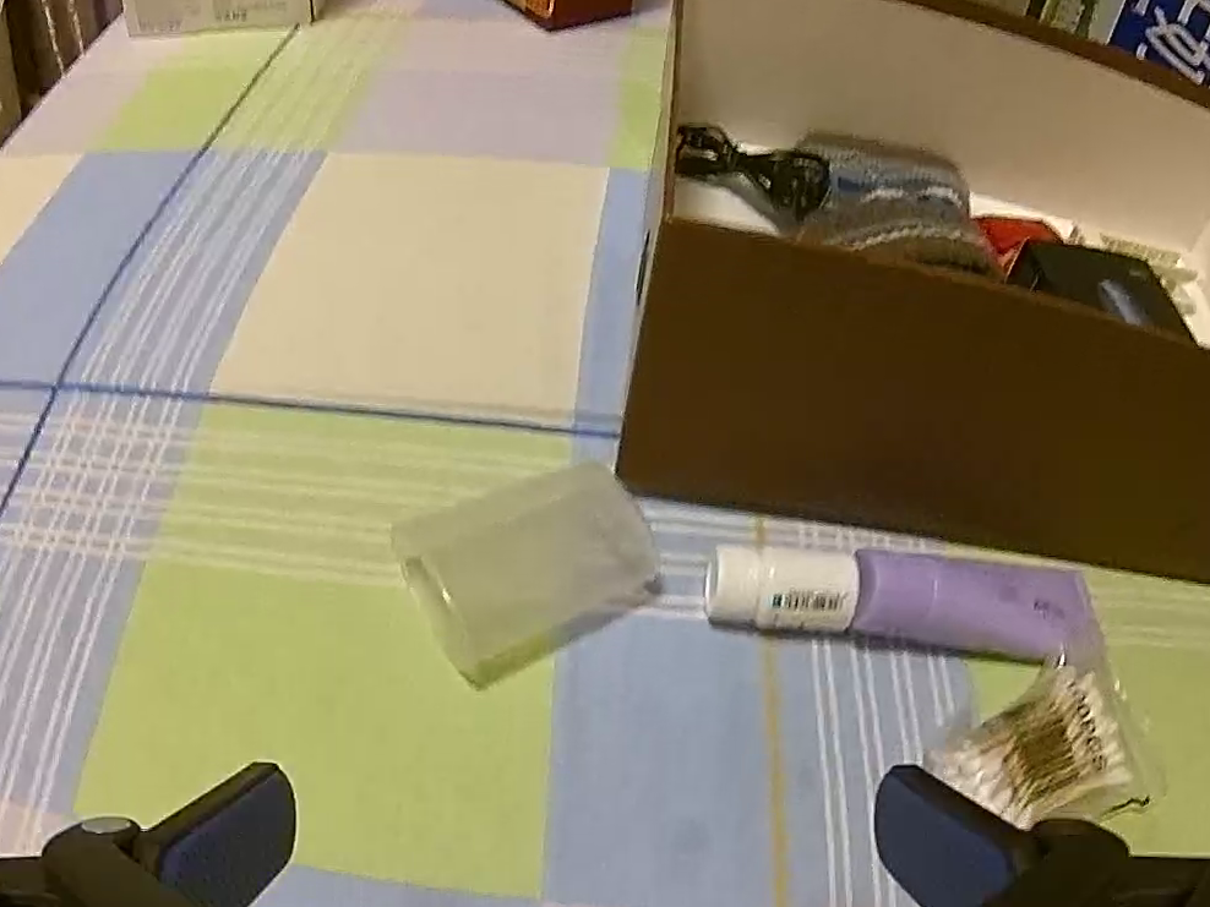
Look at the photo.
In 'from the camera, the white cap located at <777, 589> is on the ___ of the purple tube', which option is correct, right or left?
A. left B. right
A

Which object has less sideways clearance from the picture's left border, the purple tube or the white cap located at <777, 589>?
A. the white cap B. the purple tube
A

